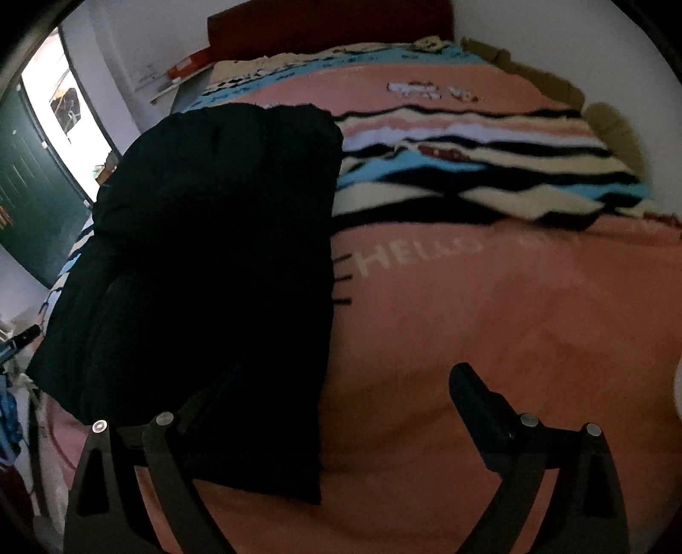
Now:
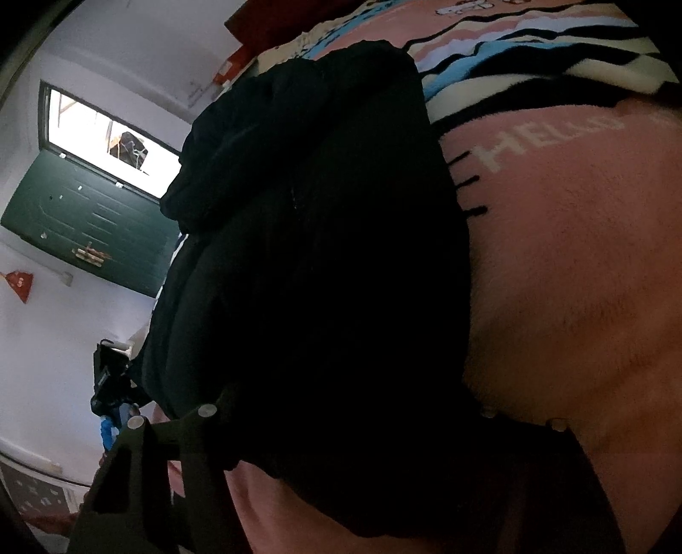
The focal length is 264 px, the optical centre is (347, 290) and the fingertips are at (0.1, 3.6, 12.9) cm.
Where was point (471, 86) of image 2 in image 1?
[375, 191]
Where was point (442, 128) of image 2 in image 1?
[339, 225]
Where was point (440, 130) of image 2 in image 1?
[337, 227]
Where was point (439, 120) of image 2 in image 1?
[340, 215]
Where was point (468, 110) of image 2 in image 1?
[365, 213]
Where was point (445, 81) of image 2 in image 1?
[358, 177]
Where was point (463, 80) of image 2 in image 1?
[371, 183]
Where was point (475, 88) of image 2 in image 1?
[378, 193]
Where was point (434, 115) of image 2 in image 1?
[338, 208]
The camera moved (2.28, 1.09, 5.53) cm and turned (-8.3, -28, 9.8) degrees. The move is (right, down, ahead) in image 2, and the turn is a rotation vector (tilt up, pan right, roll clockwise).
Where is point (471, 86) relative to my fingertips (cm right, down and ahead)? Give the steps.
Same point in image 1: (375, 191)
Lens distortion: too large to triangulate
Depth ~ 13.9 cm
Right of the camera ~ 9.5 cm
Down from the camera ~ -15.6 cm
Offset = (right, down, depth) - fingertips = (9.5, -15.6, 13.9) - (0.1, 3.6, 12.9) = (9.4, -19.2, 1.0) cm
If I closed now, would that point be between the fingertips? no
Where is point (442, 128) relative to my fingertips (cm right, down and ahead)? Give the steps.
Same point in image 1: (339, 225)
Lens distortion: too large to triangulate
Depth ~ 14.4 cm
Right of the camera ~ 6.4 cm
Down from the camera ~ -10.9 cm
Offset = (right, down, depth) - fingertips = (6.4, -10.9, 14.4) - (0.1, 3.6, 12.9) = (6.3, -14.5, 1.5) cm
If I closed now, would that point be between the fingertips? no
